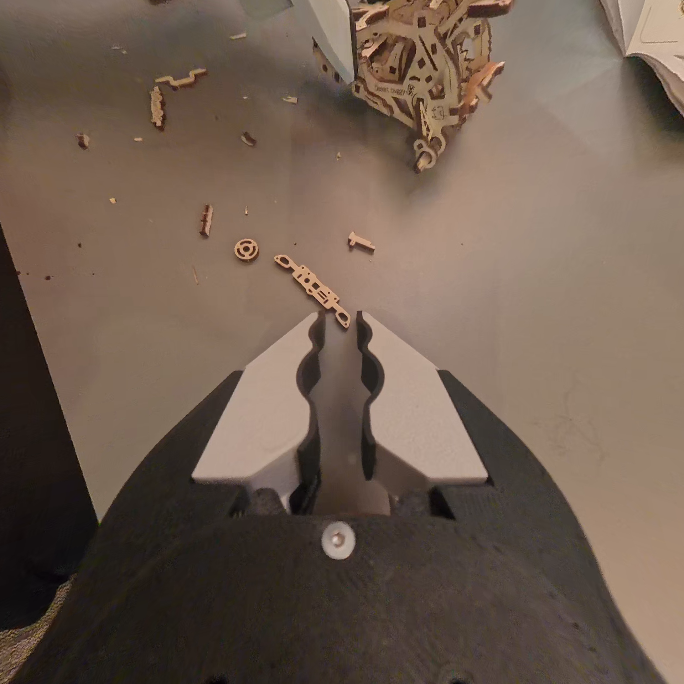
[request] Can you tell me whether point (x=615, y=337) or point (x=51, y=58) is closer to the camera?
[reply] Of point (x=615, y=337) and point (x=51, y=58), the one in front from the camera's view is point (x=615, y=337).
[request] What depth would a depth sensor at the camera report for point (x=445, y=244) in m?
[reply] Seen from the camera, point (x=445, y=244) lies at a depth of 0.169 metres.
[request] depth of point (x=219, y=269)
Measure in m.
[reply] Measured from the camera, point (x=219, y=269) is 0.161 metres away.
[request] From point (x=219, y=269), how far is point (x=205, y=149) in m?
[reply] The vector from point (x=219, y=269) to point (x=205, y=149) has a length of 0.084 metres.
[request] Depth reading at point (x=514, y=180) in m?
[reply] Measured from the camera, point (x=514, y=180) is 0.181 metres away.
